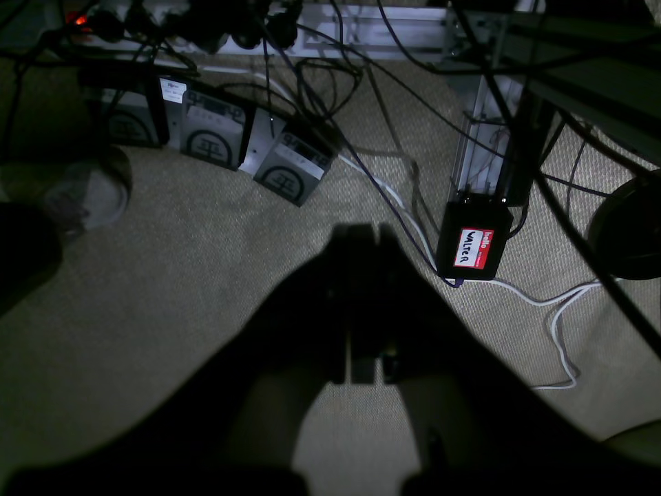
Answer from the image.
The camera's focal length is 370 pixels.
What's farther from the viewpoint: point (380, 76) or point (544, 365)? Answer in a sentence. Between point (380, 76) and point (544, 365), the more distant from the lens is point (544, 365).
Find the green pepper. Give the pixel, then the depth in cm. This image doesn't seem to have a green pepper in it.
